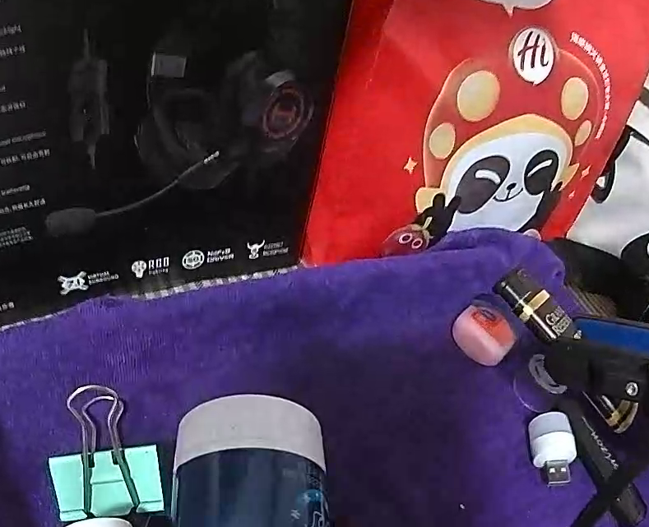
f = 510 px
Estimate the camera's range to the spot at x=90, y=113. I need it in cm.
18
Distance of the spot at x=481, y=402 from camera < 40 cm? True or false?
true
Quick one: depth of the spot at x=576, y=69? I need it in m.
0.26
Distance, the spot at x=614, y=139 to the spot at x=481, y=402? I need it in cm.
23
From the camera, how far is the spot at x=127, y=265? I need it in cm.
24
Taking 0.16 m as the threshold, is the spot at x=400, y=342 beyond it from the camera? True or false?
true
